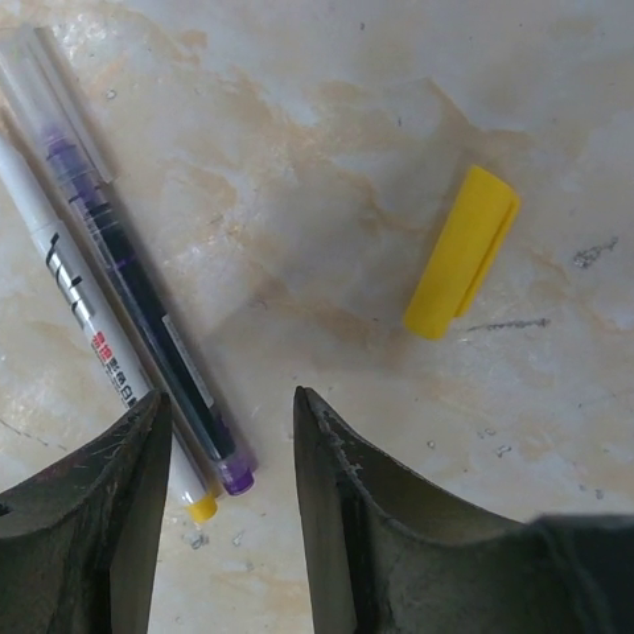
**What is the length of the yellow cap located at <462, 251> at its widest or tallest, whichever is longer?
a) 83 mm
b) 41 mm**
b) 41 mm

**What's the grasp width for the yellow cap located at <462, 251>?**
14 mm.

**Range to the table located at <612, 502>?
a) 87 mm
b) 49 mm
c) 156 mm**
c) 156 mm

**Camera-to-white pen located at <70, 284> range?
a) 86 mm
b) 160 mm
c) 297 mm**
b) 160 mm

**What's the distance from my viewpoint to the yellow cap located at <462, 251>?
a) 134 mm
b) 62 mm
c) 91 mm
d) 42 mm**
a) 134 mm

